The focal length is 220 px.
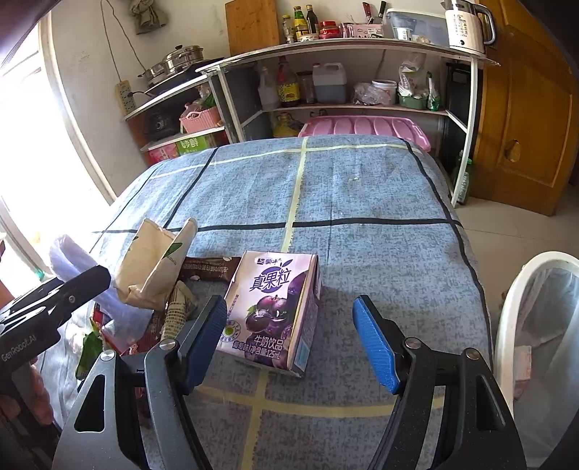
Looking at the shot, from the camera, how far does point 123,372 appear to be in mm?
52

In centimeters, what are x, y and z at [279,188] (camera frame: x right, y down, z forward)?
(-0.9, -6.4, 25.3)

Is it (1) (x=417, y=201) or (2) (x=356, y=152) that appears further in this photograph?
(2) (x=356, y=152)

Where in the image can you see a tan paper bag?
[152, 264]

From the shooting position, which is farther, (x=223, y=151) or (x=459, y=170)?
(x=459, y=170)

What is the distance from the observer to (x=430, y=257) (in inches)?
5.82

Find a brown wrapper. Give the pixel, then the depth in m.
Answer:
(208, 270), 0.180 m

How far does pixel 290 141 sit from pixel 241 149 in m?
0.085

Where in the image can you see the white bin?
(521,315)

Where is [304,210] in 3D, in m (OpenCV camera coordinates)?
(0.016, -0.033, 0.218)

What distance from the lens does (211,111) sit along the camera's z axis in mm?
798

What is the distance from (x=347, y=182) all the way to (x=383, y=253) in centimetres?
10.5

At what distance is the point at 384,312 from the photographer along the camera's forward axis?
0.131 metres

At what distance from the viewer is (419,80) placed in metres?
0.663

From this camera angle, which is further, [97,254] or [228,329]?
[97,254]

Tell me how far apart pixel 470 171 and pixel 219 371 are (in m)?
1.089

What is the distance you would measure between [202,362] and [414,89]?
1150 millimetres

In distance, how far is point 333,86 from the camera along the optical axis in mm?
842

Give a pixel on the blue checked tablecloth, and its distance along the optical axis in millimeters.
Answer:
[362,203], 205 millimeters

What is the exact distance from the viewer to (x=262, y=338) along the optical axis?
0.104m

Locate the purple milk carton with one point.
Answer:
(272,315)

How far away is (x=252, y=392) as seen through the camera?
0.115 meters
